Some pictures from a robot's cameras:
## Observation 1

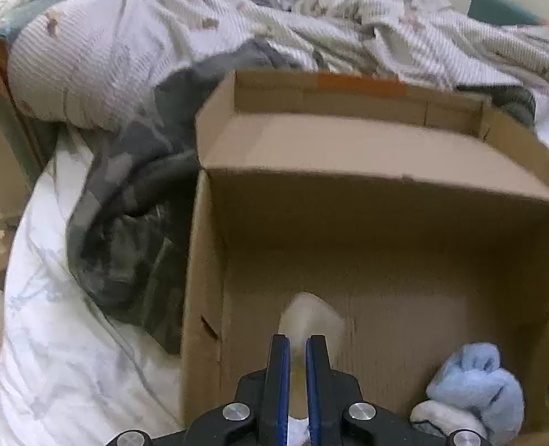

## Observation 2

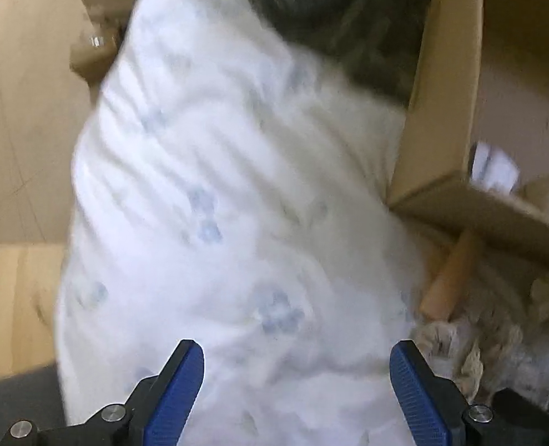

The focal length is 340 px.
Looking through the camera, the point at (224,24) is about 23.4 cm away.
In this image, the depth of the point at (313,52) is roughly 22.4 cm.
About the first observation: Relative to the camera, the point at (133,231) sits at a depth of 26.8 cm.
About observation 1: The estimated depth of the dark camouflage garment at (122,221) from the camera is 27.6 cm.
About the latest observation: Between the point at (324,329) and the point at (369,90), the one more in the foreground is the point at (324,329).
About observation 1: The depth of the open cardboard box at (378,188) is 20.9 cm.
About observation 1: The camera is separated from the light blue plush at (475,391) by 17.9 cm.
